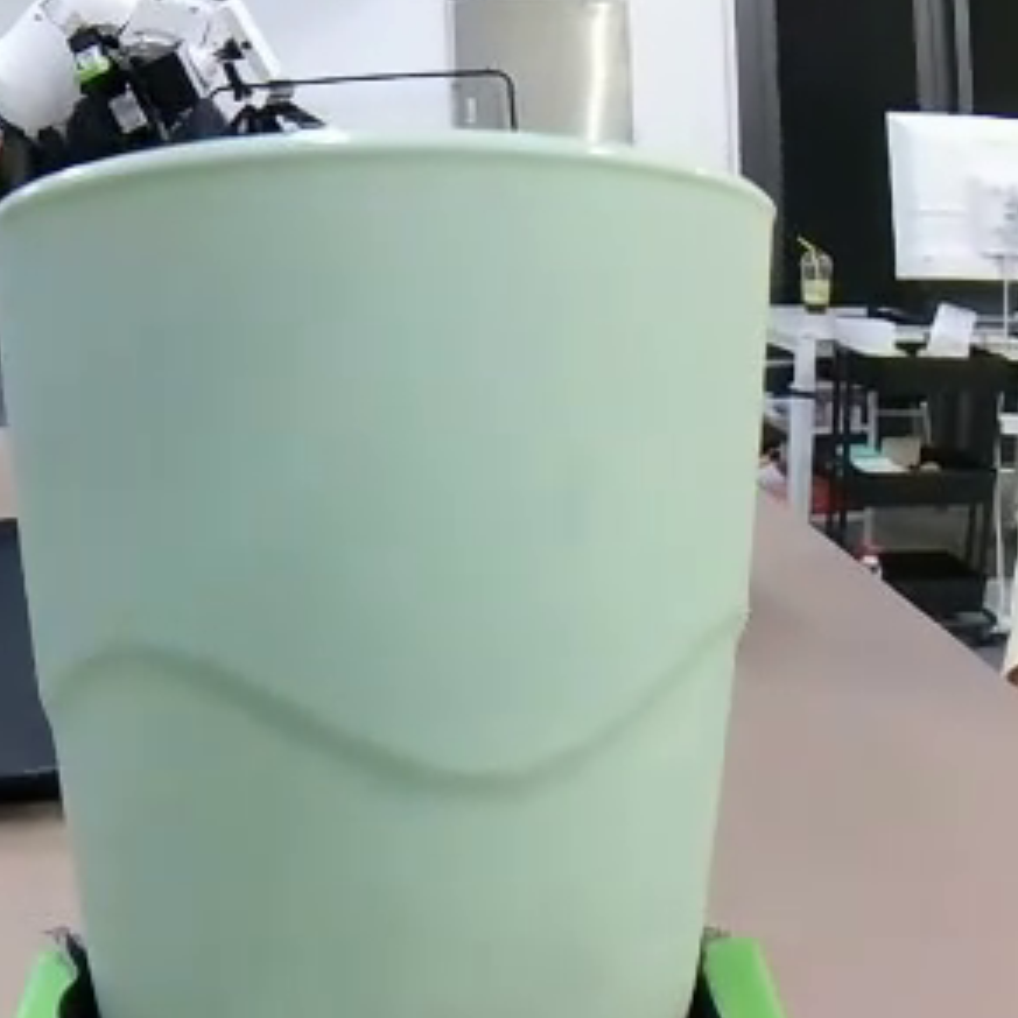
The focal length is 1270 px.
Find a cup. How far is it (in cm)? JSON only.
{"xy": [386, 418], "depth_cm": 8.9}
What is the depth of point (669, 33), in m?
3.736
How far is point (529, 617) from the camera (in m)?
0.095
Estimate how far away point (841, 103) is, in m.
3.929
